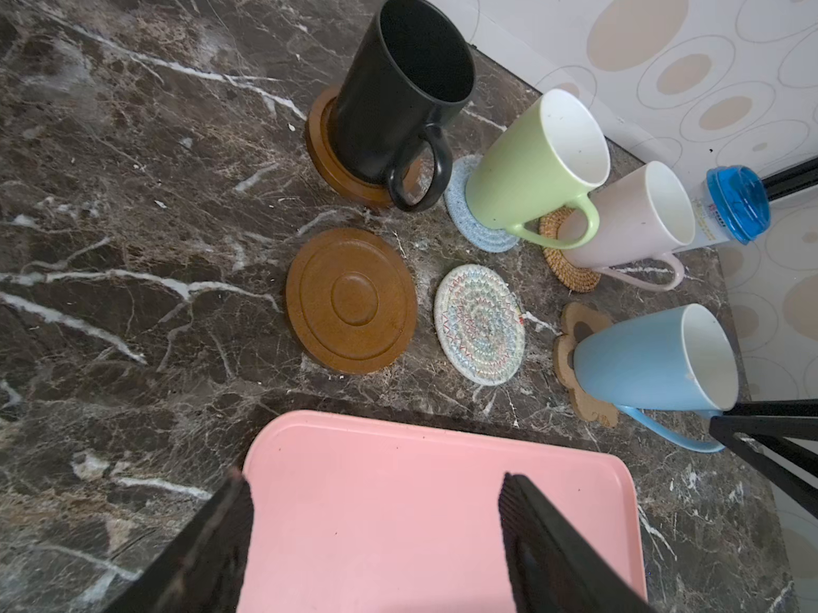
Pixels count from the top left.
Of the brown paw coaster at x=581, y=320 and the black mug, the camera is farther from the brown paw coaster.
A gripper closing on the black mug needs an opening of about 7.9 cm.
